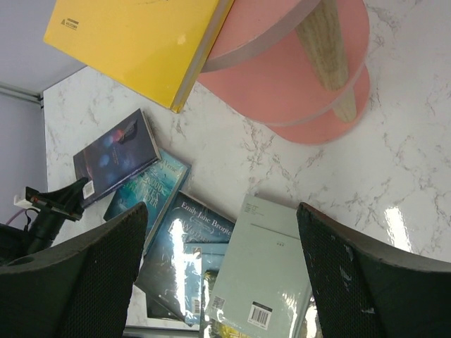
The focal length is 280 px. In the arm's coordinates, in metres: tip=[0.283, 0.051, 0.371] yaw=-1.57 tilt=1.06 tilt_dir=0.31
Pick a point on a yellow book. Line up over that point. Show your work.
Yellow book: pixel (152, 45)
Where the gripper would land: (324, 202)
Offset right in the image ≈ -0.035 m
Offset up in the image ≈ 0.095 m
Image right, in the arm's axes = (cos(yaw), sin(yaw)) = (cos(-1.57), sin(-1.57)) = (0.001, -1.000)
Image up, in the arm's axes = (-sin(yaw), cos(yaw)) = (1.000, 0.001)
Move = offset right × image right + offset up × image up = -0.035 × (0.001, -1.000) + 0.095 × (1.000, 0.001) = (0.095, 0.035) m
Target = tip + move = (0.283, 0.051) + (0.095, 0.035) = (0.378, 0.086) m
Distance to move = √(0.095² + 0.035²) = 0.101 m
Already lined up (within 0.02 m)? 0.101 ≥ 0.02, so no
